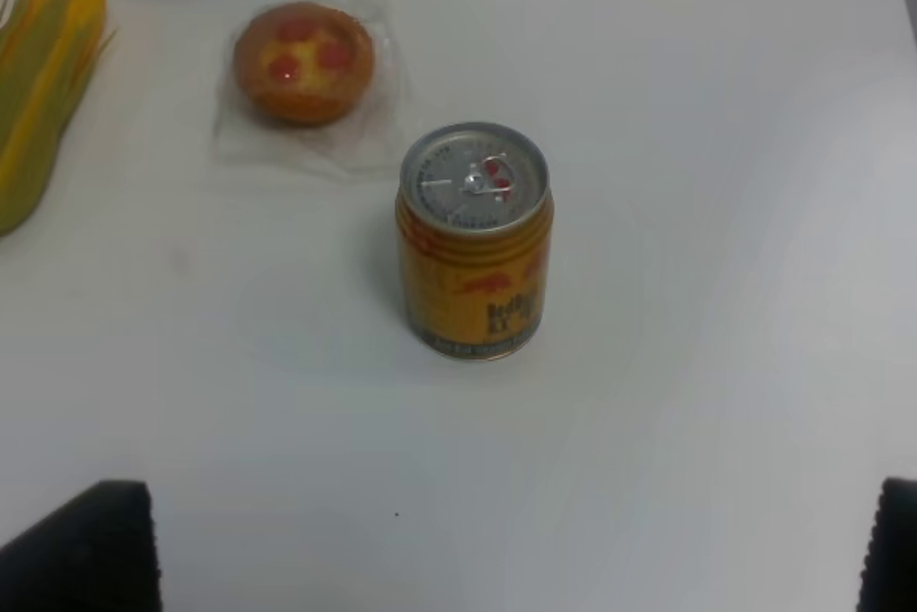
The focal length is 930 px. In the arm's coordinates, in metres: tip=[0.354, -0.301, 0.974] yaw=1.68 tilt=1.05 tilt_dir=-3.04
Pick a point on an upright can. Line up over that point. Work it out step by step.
Upright can: pixel (476, 242)
Spot straight below the gripper: below the picture
Gap right in the picture ≈ -0.008 m
Gap up in the picture ≈ 0.194 m
Picture right, in the arm's axes = (cos(yaw), sin(yaw)) = (cos(1.68), sin(1.68)) = (-0.109, 0.994)
Picture up, in the arm's axes = (-sin(yaw), cos(yaw)) = (-0.994, -0.109)
Move = gap right * picture right + gap up * picture up = -0.008 * (-0.109, 0.994) + 0.194 * (-0.994, -0.109) = (-0.192, -0.029) m
New position = tip + move = (0.354, -0.301) + (-0.192, -0.029) = (0.162, -0.330) m
Length of the move = sqrt((-0.192)^2 + (-0.029)^2) = 0.194 m
Lined up to begin with (within 0.02 m)? 0.194 >= 0.02, so no
